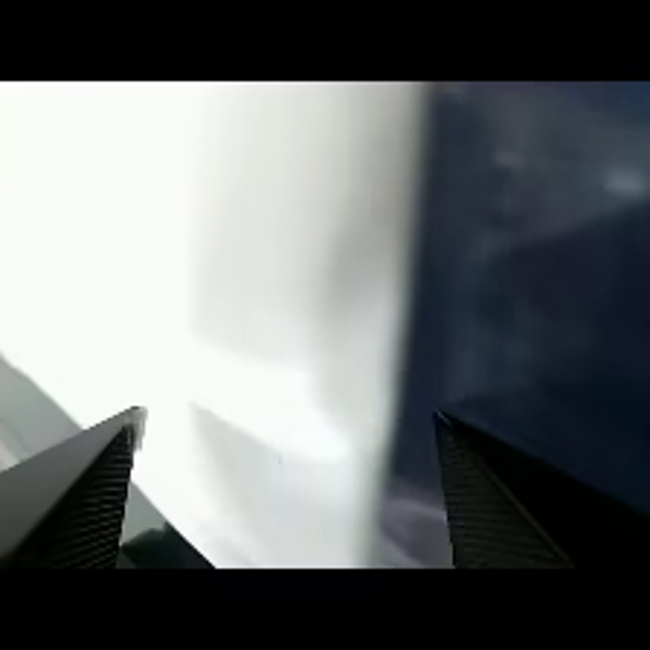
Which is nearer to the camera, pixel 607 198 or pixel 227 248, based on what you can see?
pixel 607 198

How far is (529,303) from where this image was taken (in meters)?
0.15

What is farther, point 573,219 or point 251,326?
point 251,326

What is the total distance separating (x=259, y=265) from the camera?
0.22 m

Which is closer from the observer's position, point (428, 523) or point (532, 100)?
point (532, 100)

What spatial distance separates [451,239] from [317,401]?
78mm

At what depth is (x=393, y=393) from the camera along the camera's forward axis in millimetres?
192

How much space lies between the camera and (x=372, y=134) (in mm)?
171

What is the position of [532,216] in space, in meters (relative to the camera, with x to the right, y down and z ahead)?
(0.054, -0.031, 0.144)

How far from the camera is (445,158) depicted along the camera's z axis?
15.6 centimetres

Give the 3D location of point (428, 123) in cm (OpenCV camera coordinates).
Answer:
(3.4, -5.6, 15.7)

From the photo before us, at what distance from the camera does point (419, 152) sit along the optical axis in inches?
6.35

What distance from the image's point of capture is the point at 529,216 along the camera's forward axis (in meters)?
0.14

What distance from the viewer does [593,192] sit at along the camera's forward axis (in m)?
0.13

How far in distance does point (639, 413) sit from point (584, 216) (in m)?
0.04

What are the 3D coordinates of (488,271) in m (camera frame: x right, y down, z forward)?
(0.049, -0.021, 0.156)

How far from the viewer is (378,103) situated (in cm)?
16.6

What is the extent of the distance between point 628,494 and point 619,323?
0.04m

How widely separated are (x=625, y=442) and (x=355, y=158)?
3.78 inches

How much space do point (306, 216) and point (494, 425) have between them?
0.267 ft
